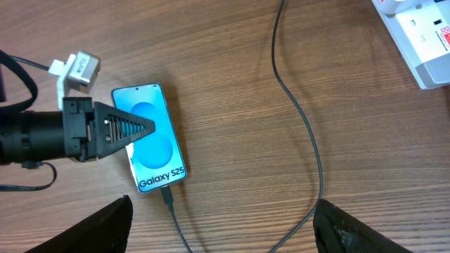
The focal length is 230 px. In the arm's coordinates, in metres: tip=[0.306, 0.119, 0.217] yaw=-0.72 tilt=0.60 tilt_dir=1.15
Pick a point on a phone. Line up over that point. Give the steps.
Phone: at (157, 164)
Going straight down, the gripper lands at: (255, 173)
Offset right in the picture ≈ -0.132 m
Offset up in the picture ≈ 0.012 m
Picture right, in the arm's axes = (cos(yaw), sin(yaw)) = (cos(-0.72), sin(-0.72)) = (0.752, -0.659)
Picture up, in the arm's axes = (-sin(yaw), cos(yaw)) = (0.659, 0.752)
Move = offset right * picture right + offset up * picture up = -0.132 * (0.752, -0.659) + 0.012 * (0.659, 0.752) = (-0.091, 0.096) m
Target = tip + move = (0.306, 0.119) + (-0.091, 0.096) = (0.215, 0.215) m
Length of the move = sqrt((-0.091)^2 + 0.096^2) = 0.132 m
Already lined up (within 0.02 m)? 0.132 >= 0.02, so no
